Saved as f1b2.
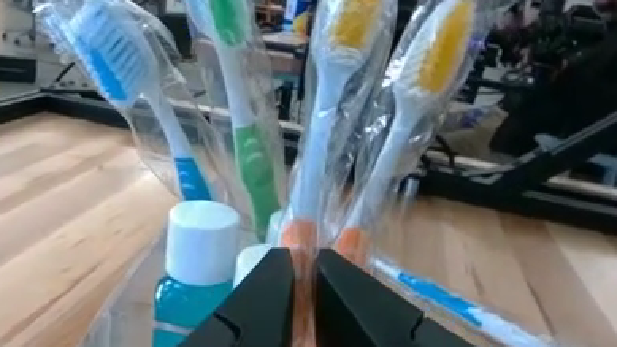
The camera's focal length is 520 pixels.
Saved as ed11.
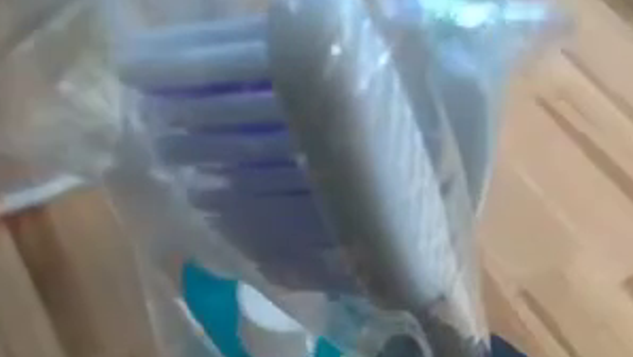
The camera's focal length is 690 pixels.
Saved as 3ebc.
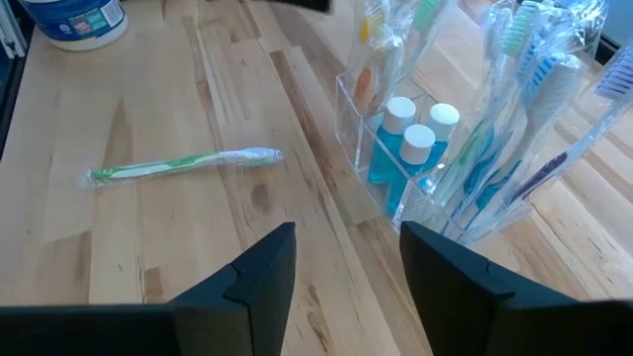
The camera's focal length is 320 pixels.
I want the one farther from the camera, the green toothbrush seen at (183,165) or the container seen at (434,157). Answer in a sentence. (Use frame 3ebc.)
It's the green toothbrush.
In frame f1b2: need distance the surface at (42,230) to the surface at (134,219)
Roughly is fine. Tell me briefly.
Looks like 6 cm.
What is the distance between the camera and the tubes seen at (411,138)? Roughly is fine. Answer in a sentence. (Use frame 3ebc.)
The depth is 23 cm.
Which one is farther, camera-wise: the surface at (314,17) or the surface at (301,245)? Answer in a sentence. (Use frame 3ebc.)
The surface at (314,17) is the more distant one.
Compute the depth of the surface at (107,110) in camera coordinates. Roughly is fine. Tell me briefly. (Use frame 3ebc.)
Estimated at 38 cm.
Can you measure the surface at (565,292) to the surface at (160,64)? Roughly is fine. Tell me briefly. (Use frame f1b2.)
About 34 cm.
